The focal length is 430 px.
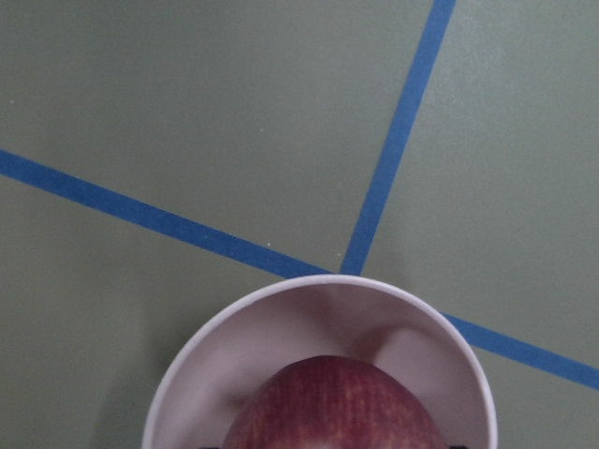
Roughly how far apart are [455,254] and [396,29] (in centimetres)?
10.9

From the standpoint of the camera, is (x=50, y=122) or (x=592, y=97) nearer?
(x=50, y=122)

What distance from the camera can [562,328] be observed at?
215 millimetres

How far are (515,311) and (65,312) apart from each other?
20.9 centimetres

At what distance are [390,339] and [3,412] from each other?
6.75 inches

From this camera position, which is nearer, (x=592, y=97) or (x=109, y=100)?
(x=109, y=100)

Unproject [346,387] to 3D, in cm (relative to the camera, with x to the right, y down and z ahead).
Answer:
(1.5, 5.2, 13.9)

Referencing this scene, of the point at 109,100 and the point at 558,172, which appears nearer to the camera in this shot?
the point at 109,100

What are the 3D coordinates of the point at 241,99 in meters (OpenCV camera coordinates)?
(-0.026, -0.057, 0.195)

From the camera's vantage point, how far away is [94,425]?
193 mm

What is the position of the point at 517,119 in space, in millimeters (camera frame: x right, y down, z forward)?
(104, -51, 208)

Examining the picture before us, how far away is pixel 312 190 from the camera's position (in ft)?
0.66

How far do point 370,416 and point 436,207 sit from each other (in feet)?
0.36

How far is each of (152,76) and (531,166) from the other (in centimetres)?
18.2

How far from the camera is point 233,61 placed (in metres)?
0.19

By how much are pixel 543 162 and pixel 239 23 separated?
158 mm

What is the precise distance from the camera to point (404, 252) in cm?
20.5

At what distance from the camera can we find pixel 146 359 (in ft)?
0.64

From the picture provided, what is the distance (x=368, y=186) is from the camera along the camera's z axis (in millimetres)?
202

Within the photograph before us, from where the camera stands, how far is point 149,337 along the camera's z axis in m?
0.19

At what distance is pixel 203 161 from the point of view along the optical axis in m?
0.19
